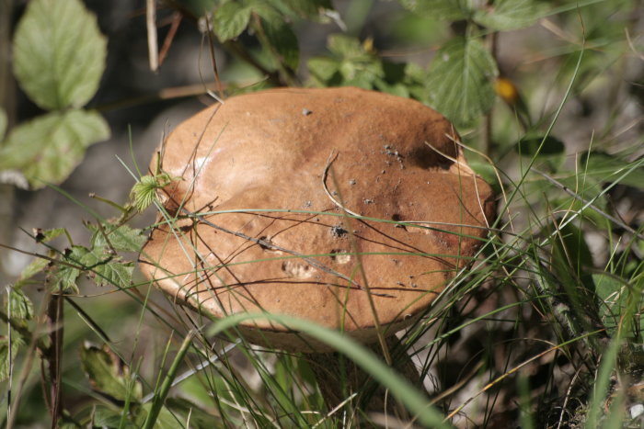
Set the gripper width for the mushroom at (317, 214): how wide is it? 125 mm
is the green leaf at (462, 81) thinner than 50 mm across Yes
